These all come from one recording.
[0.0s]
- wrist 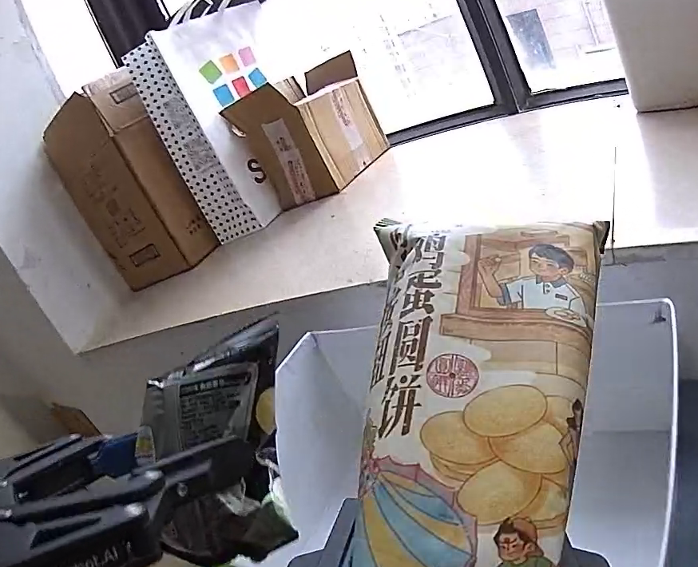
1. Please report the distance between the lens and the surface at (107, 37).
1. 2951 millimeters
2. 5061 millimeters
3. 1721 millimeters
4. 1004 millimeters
4
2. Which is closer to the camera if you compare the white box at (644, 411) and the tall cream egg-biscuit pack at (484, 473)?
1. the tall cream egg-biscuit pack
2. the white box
1
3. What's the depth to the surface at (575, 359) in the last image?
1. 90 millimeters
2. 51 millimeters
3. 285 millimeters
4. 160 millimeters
1
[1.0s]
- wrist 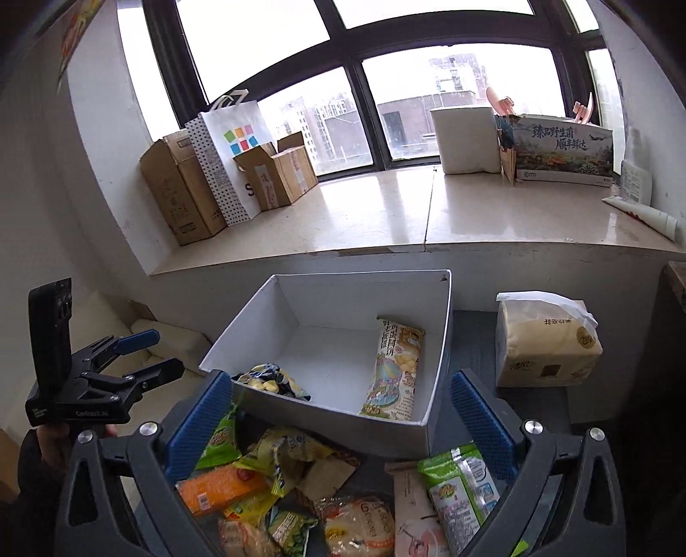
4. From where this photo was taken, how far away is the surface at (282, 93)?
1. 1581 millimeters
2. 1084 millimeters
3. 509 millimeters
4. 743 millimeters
4
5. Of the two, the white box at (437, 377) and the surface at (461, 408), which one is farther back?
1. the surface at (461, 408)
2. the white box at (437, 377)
2
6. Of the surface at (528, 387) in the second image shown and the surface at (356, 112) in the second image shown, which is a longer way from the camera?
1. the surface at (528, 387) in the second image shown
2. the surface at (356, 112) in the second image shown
2
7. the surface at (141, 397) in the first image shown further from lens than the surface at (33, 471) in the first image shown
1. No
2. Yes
2
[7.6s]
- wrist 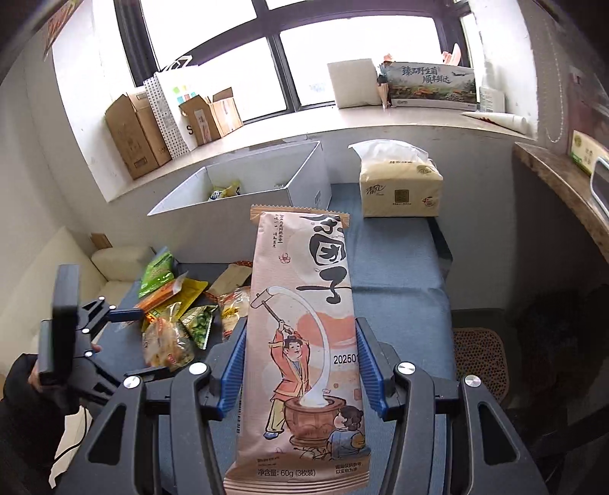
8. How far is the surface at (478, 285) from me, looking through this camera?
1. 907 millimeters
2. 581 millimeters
2
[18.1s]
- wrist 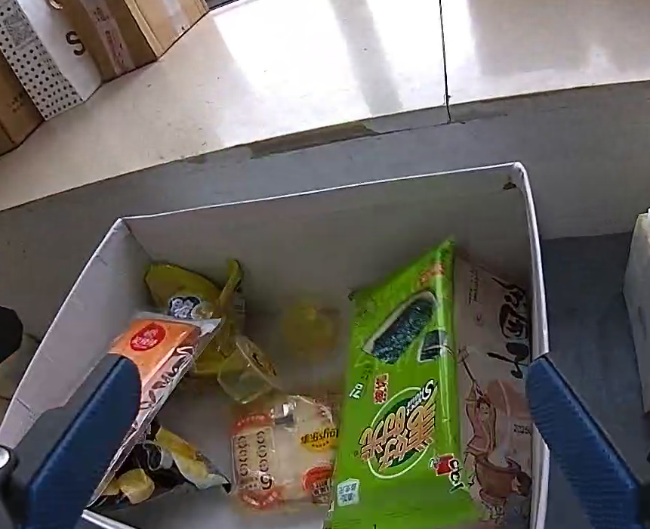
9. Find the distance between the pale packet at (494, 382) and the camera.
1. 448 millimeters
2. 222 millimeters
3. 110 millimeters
2
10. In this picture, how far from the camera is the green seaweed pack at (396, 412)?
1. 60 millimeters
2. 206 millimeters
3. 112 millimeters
2
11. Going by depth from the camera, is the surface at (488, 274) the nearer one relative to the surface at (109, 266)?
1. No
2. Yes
2
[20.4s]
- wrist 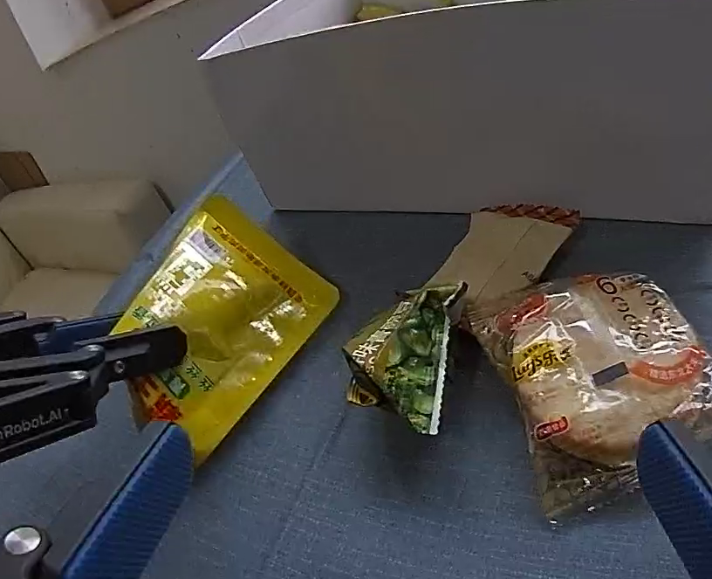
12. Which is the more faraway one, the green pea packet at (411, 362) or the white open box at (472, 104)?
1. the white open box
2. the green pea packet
1
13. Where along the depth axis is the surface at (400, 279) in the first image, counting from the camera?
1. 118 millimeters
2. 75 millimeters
1
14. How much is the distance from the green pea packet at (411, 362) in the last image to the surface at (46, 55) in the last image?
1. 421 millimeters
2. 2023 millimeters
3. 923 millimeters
3
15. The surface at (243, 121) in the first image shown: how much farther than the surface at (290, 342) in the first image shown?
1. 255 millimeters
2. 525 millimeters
1
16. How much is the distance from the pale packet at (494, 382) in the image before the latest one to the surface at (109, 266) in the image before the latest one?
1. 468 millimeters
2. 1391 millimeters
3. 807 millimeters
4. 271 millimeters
4
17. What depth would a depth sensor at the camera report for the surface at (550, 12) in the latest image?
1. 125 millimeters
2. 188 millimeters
2
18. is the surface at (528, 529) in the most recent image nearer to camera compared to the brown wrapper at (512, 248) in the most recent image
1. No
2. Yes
2
